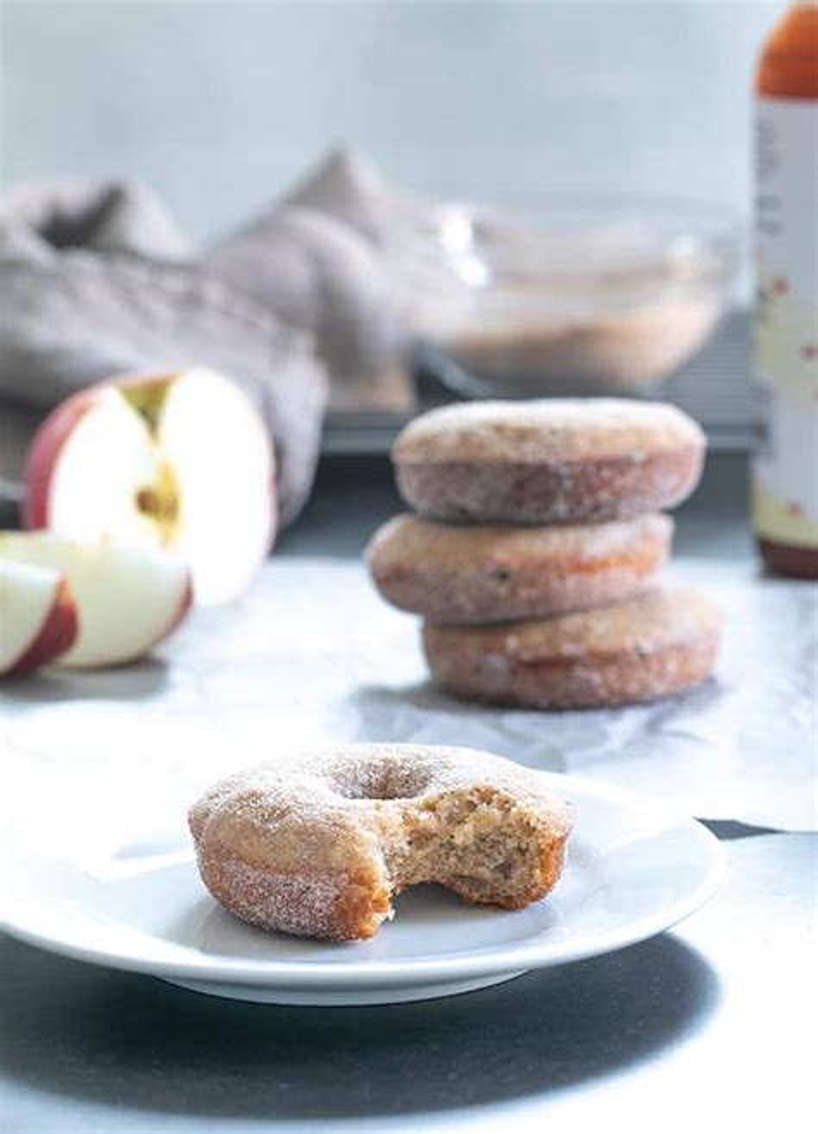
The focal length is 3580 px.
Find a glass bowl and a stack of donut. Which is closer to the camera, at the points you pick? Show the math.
Glass bowl: pixel (563, 294), depth ≈ 119.6 cm
Stack of donut: pixel (547, 551), depth ≈ 91.6 cm
Depths: 91.6 < 119.6
Closer to the camera: stack of donut
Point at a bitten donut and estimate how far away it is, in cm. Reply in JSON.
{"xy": [377, 834], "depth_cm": 73.0}
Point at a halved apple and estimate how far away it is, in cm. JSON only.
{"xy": [161, 473], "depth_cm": 106.4}
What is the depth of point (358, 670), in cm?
97.9
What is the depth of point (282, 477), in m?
1.121
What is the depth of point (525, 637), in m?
0.924
